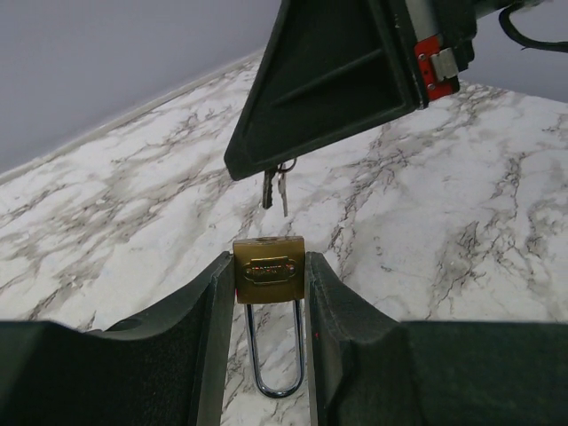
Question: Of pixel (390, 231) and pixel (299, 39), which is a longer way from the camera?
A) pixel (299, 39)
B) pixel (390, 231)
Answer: B

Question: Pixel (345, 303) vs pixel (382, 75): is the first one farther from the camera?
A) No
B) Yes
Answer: A

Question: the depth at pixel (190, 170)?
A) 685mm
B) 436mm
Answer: B

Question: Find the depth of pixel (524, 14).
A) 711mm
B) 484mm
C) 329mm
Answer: B

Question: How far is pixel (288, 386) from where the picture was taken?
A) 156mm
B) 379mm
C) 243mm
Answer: C

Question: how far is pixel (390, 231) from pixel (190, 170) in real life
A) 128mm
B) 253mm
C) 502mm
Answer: B

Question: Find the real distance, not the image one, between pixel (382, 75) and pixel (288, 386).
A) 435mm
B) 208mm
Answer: B

